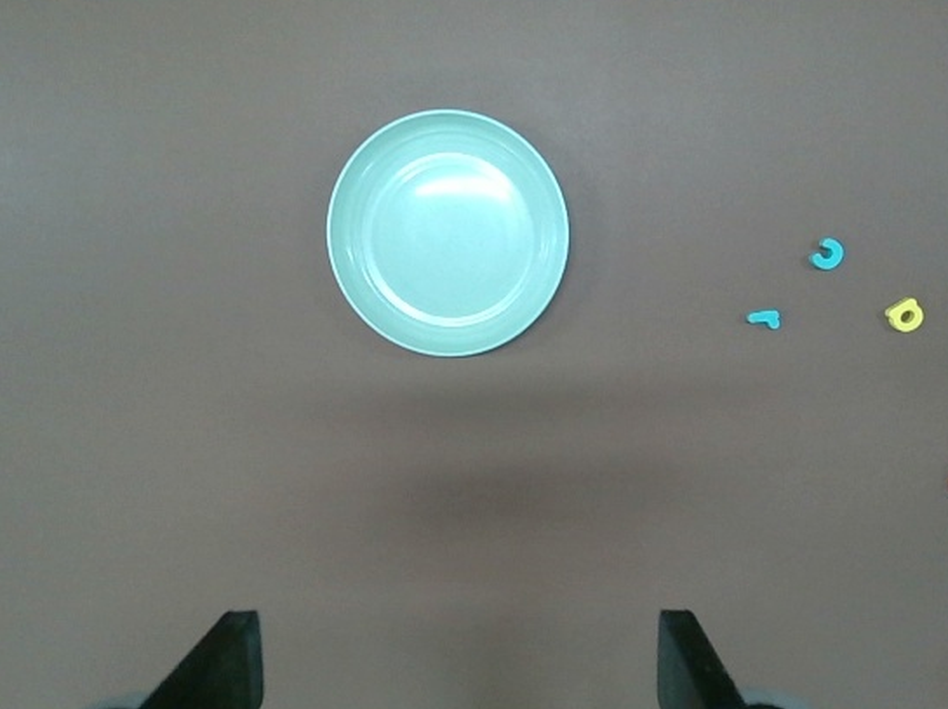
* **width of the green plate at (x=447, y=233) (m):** 0.198
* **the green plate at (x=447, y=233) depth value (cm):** 56.3
